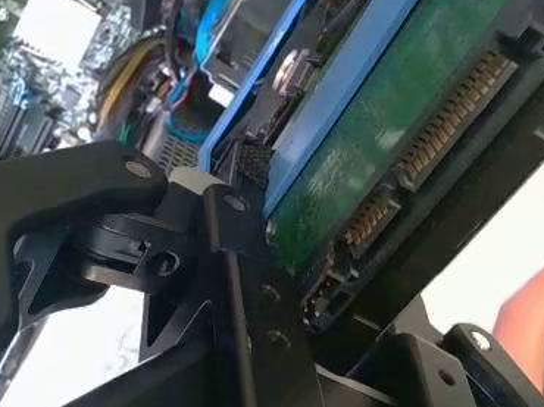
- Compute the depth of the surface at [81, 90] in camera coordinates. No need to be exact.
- 0.41 m
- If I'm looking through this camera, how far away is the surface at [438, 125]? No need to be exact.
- 0.10 m
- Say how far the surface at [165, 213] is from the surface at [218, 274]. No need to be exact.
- 0.02 m
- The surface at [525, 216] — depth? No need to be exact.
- 0.50 m
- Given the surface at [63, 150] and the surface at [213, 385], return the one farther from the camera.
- the surface at [63, 150]
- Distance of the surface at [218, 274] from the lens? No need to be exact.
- 0.09 m
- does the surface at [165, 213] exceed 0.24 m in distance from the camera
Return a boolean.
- false
